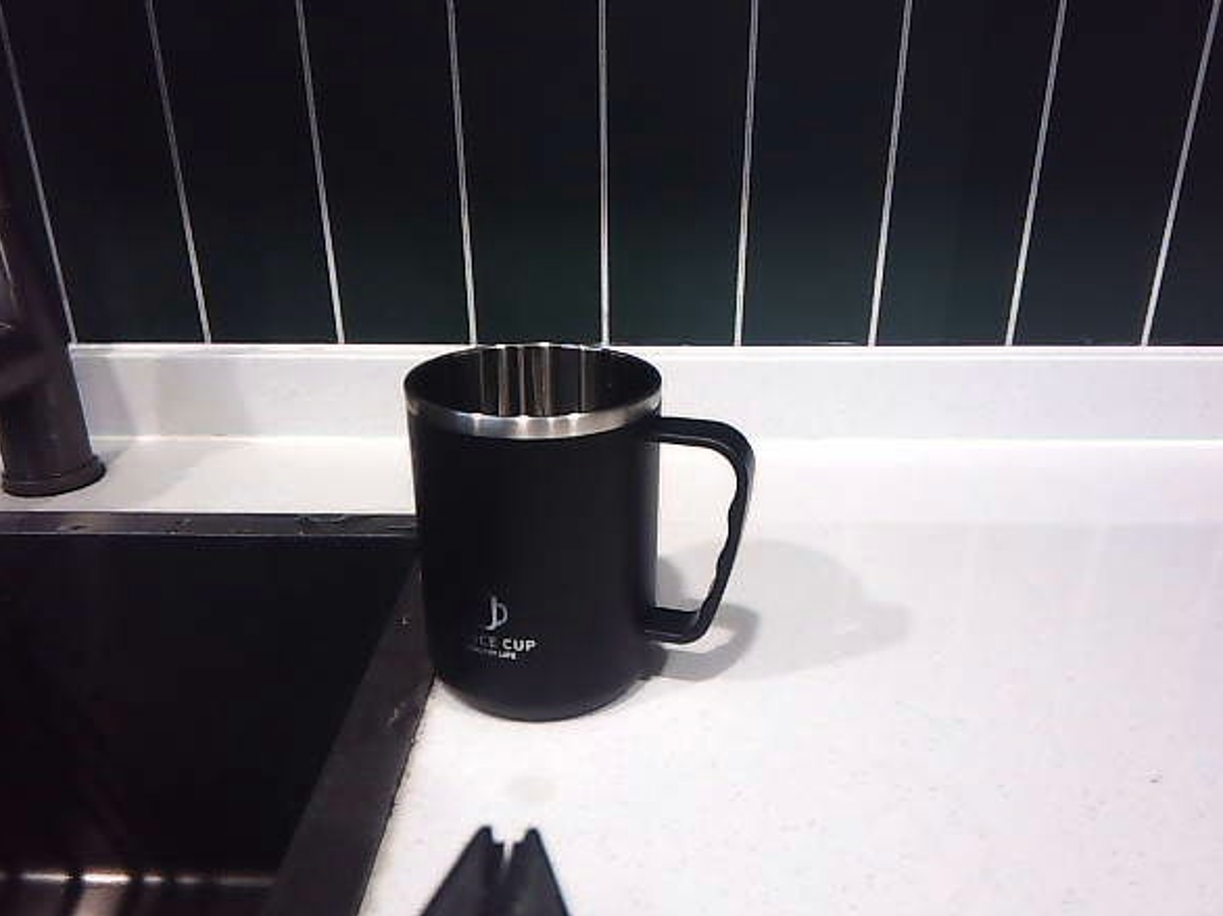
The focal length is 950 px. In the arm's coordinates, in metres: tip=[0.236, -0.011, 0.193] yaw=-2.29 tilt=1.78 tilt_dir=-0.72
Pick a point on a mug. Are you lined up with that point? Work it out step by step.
Mug: at (537, 533)
Going straight down, the gripper lands: below the picture
Error right in the picture ≈ -0.016 m
Error up in the picture ≈ 0.193 m
Picture right, in the arm's axes = (cos(yaw), sin(yaw)) = (cos(-2.29), sin(-2.29)) = (-0.659, -0.752)
Picture up, in the arm's axes = (-sin(yaw), cos(yaw)) = (0.752, -0.659)
Move = error right × picture right + error up × picture up = -0.016 × (-0.659, -0.752) + 0.193 × (0.752, -0.659) = (0.156, -0.115) m
Goal = tip + move = (0.236, -0.011) + (0.156, -0.115) = (0.392, -0.126) m
Length of the move = √(0.156² + (-0.115)²) = 0.194 m
Lined up (within 0.02 m)? 0.194 ≥ 0.02, so no
